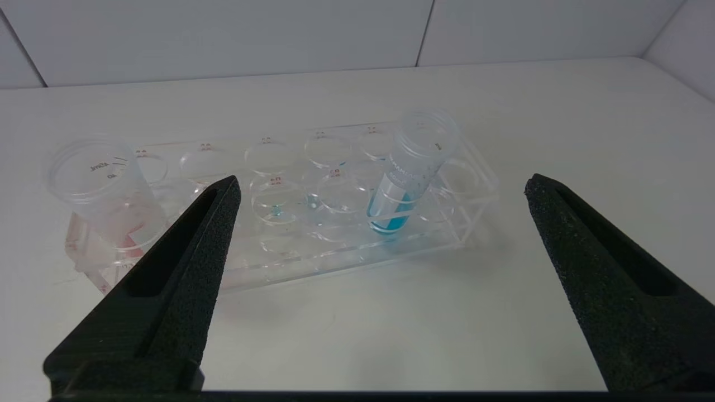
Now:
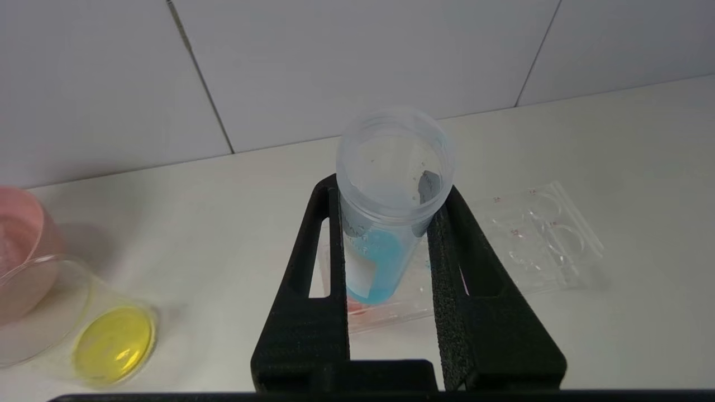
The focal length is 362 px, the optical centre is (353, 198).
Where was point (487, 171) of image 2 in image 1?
[374, 121]
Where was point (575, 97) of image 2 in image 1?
[473, 61]
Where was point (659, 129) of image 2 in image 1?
[554, 94]
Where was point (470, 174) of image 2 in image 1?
[354, 123]
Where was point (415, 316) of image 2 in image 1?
[259, 282]
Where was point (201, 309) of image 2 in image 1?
out of view
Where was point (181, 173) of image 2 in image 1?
out of view
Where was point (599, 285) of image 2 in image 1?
[496, 241]
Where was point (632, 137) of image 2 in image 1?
[528, 99]
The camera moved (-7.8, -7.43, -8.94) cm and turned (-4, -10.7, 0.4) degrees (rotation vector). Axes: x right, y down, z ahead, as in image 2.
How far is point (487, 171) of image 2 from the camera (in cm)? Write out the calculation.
Match in image 1: (374, 121)
Lens distortion: small
Without the rotation = (374, 121) rotated by (4, 10.7, -0.4) degrees = (444, 91)
Parallax in y = 91 - 171 = -80 px
Pixels from centre = 91 - 198 = -107 px
Depth = (focal length * move down - pixels from centre * move ahead) / parallax = (362 * (-7.43) - (-107) * (-8.94)) / (-80) = (-2689.66 - 956.58) / (-80) = -3646.24 / (-80) = 45.6 cm
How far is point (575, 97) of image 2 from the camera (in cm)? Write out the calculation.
Match in image 1: (473, 61)
Lens distortion: small
Without the rotation = (473, 61) rotated by (4, 10.7, -0.4) degrees = (558, 16)
Parallax in y = 16 - 97 = -81 px
Pixels from centre = 16 - 198 = -182 px
Depth = (focal length * move down - pixels from centre * move ahead) / parallax = (362 * (-7.43) - (-182) * (-8.94)) / (-81) = (-2689.66 - 1627.08) / (-81) = -4316.74 / (-81) = 53.3 cm
